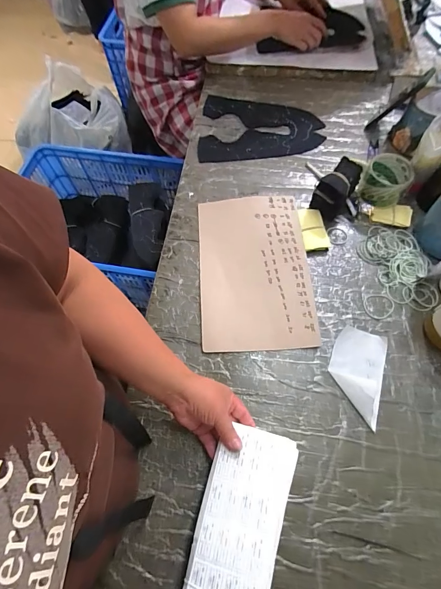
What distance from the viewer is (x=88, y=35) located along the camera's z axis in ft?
6.962

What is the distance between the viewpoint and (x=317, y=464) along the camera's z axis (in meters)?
0.470

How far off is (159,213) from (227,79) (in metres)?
0.392

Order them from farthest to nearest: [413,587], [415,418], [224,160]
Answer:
[224,160] > [415,418] > [413,587]

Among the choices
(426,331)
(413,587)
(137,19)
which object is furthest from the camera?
(137,19)

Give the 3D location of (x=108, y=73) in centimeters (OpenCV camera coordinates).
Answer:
(-79.7, -157.2, 230.5)

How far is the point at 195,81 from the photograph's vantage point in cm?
94.3

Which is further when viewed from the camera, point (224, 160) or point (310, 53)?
point (310, 53)

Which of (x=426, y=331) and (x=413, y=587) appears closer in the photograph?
(x=413, y=587)

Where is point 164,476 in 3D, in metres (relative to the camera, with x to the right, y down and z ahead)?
(-0.081, 0.262, 0.466)

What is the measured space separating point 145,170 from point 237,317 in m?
0.679

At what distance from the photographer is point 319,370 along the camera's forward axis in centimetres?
53.1

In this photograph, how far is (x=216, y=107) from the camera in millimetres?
796

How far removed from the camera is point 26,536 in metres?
0.197

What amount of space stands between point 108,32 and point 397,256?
1.405 meters

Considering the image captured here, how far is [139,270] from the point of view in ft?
2.670

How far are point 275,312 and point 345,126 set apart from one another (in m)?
0.519

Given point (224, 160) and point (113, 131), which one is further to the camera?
point (113, 131)

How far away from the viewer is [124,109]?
1.527 m

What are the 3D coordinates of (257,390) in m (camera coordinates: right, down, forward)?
(0.059, 0.153, 0.519)

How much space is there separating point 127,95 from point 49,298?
1536 millimetres

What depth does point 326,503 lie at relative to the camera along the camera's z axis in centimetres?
44.9

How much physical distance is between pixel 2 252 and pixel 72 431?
13.0 centimetres
